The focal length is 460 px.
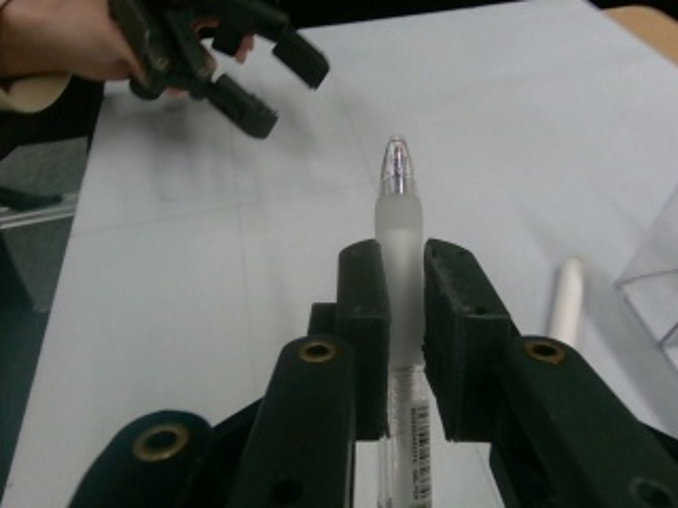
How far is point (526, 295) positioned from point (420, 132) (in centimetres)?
15.8

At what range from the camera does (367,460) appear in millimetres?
198

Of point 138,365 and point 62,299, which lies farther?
point 62,299

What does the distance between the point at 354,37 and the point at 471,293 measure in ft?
1.413

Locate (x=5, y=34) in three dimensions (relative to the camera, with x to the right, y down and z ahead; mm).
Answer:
(-222, -147, 316)

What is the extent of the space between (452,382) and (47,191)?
1.698 meters

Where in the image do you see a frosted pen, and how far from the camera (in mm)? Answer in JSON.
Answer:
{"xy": [399, 216], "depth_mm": 96}

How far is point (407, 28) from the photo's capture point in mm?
456

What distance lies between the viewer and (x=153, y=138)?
36.1 cm

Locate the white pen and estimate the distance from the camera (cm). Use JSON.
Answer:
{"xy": [568, 303], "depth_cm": 23.2}

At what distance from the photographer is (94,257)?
0.936ft

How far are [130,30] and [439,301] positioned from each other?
0.260 metres

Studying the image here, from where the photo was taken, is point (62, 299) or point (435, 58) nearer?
point (62, 299)

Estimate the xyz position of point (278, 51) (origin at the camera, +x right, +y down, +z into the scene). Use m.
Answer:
(-0.041, -0.139, 0.317)

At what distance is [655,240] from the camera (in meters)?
0.210

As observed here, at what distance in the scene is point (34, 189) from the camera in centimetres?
148.7

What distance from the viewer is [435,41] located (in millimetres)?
436

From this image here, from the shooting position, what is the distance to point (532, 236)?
0.273 metres

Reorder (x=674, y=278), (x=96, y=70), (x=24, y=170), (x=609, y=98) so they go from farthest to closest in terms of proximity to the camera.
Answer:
1. (x=24, y=170)
2. (x=609, y=98)
3. (x=96, y=70)
4. (x=674, y=278)
